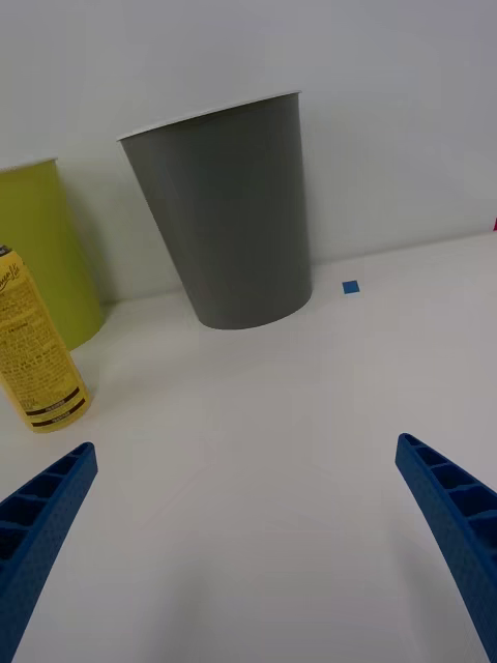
1. Given the gray bin and the yellow bottle, return the one closer to the camera.
yellow bottle
2. The gray bin — how wide is it in reality (meters)?
0.169
3. what is distance between the yellow bottle @ (35, 357) and the gray bin @ (229, 219)
Answer in meters.
0.226
